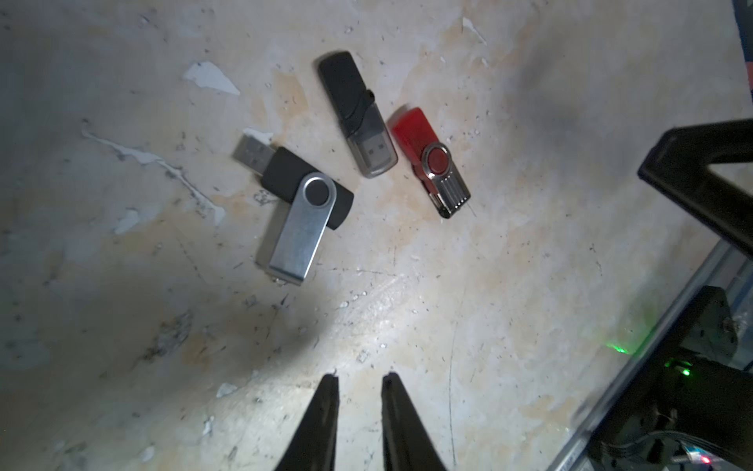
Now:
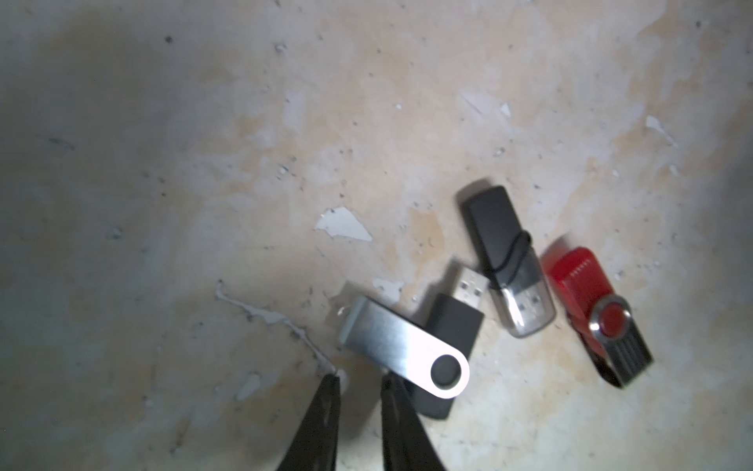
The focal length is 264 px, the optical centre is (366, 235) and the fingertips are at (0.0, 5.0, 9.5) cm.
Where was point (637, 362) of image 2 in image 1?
[458, 194]
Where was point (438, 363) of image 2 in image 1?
[311, 187]
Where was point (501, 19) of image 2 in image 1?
out of view
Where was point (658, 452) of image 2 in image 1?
[486, 274]
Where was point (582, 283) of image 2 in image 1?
[415, 133]
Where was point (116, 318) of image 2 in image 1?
out of view
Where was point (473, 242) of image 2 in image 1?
[331, 102]
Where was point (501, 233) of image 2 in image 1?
[349, 91]
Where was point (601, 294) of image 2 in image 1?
[429, 142]
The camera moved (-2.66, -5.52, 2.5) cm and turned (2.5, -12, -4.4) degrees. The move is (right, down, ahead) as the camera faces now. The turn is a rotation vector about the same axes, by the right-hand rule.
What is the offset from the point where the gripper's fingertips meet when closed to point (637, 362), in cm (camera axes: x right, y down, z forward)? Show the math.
In image 1: (458, 194)
Lens distortion: small
With the camera's turn undone = (458, 194) rotated by (-2.5, 12, 4.4) degrees = (528, 212)
Disparity in y = 212 - 362 = -150 px
Pixels from centre = 212 - 235 = -23 px
Depth = (focal length * move down - pixels from centre * move ahead) / disparity = (264 * (-5.52) - (-23) * 2.5) / (-150) = (-1457.28 - (-57.5)) / (-150) = -1399.78 / (-150) = 9.3 cm
Right of the camera: about 9.6 cm
Down from the camera: about 4.2 cm
Offset = (right, down, depth) - fingertips = (9.6, 4.2, 9.3) - (0.0, 5.0, 9.5) = (9.6, -0.8, -0.2) cm
If I closed now, would that point be between the fingertips? no
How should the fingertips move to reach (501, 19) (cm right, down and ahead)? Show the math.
In image 1: out of view, so can't triangulate
Depth: about 10.4 cm
Right of the camera: about 5.4 cm
Down from the camera: about -8.0 cm
Offset = (right, down, depth) - fingertips = (5.4, -8.0, 10.4) - (0.0, 5.0, 9.5) = (5.4, -13.0, 0.9) cm
If I closed now, would that point be between the fingertips? no
